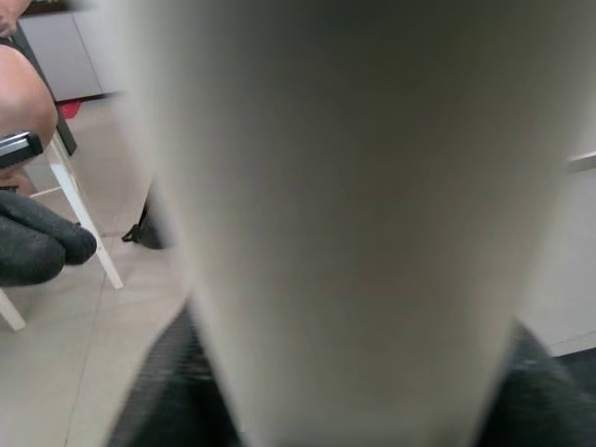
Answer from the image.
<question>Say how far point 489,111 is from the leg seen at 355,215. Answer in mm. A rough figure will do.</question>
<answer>21</answer>
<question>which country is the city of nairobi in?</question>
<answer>kenya</answer>
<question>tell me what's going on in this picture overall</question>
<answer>a big, blurry pale object fills the middle of the view, very close to the camera and narrowing toward the bottom, with dark blurry shapes on either side of it. on the left, part of a seated person is visible next to some thin white legs of a seat or similar furniture. the floor is light tile, with white surfaces in the background.</answer>
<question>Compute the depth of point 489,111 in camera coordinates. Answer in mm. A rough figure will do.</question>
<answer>46</answer>
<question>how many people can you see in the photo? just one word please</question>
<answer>one</answer>
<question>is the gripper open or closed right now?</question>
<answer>it looks at least partly open, with its dark fingers apart on either side of the pale object.</answer>
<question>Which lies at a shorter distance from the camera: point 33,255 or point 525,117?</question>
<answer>point 525,117</answer>
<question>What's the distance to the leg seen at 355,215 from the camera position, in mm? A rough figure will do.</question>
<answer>51</answer>
